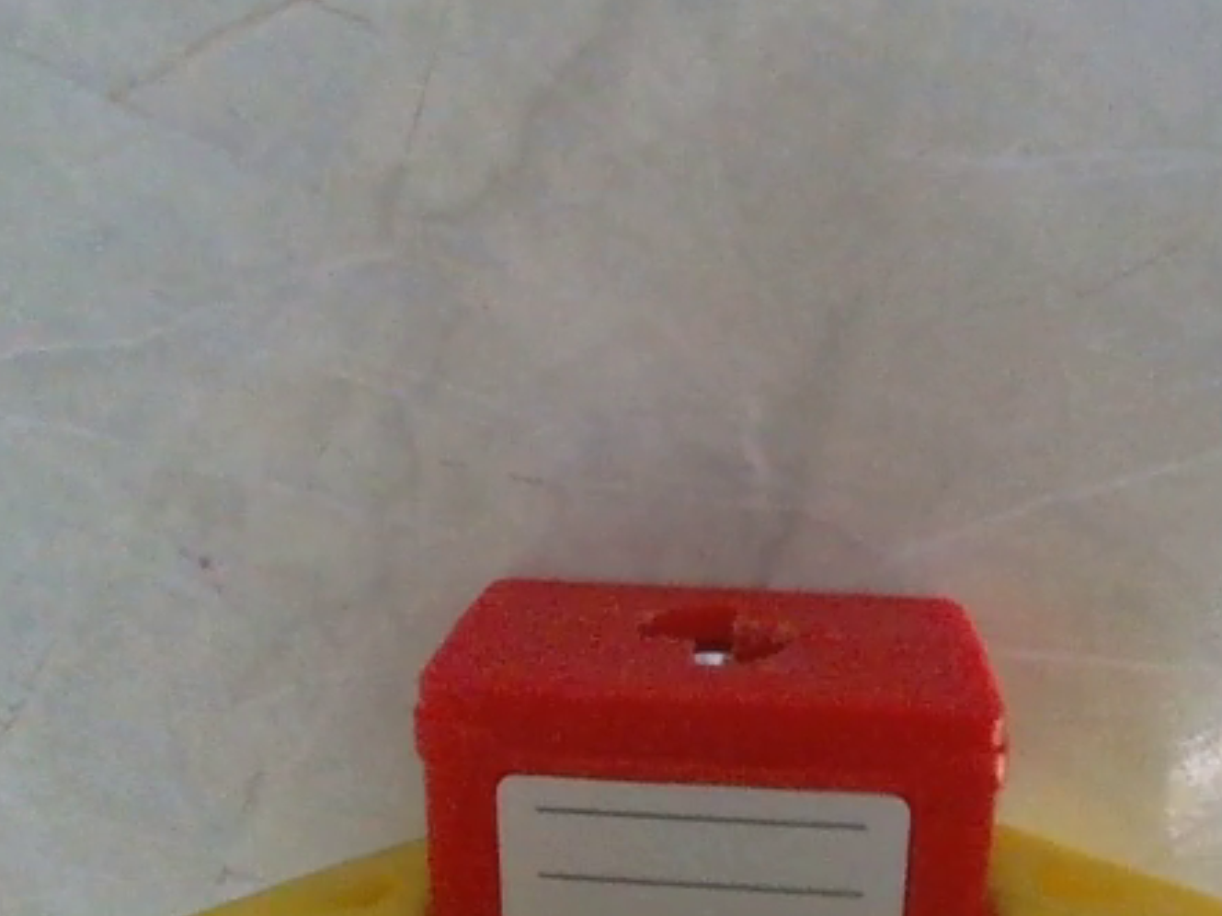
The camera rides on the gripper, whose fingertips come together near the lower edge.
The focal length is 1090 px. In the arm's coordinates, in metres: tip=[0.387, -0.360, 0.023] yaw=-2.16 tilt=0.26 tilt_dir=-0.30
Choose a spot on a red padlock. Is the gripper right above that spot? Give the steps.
Red padlock: pixel (710, 834)
Where the gripper would land: (705, 891)
Error right in the image ≈ 0.002 m
Error up in the image ≈ 0.017 m
Image right, in the arm's axes = (cos(yaw), sin(yaw)) = (cos(-2.16), sin(-2.16)) = (-0.556, -0.831)
Image up, in the arm's axes = (-sin(yaw), cos(yaw)) = (0.831, -0.556)
Move = error right · image right + error up · image up = 0.002 · (-0.556, -0.831) + 0.017 · (0.831, -0.556) = (0.013, -0.011) m
Target = tip + move = (0.387, -0.360) + (0.013, -0.011) = (0.400, -0.371) m
Distance to move = √(0.013² + (-0.011)²) = 0.017 m
Lined up (within 0.02 m)? 0.017 < 0.02, so yes
